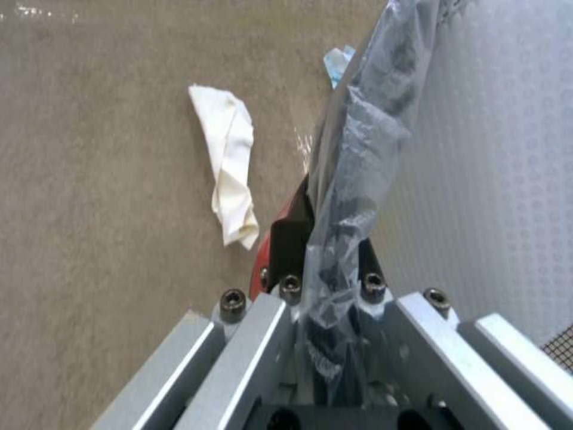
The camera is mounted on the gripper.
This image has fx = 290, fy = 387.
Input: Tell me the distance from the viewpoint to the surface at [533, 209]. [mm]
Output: ~162 millimeters.
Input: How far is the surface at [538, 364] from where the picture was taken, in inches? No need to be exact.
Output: ~3 inches.
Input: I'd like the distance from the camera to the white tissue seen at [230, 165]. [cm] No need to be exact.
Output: ~44 centimeters.
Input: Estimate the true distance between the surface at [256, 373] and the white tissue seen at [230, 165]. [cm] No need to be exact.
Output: ~39 centimeters.
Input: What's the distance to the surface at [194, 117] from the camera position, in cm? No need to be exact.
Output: ~50 centimeters.
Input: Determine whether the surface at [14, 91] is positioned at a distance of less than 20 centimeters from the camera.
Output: No.
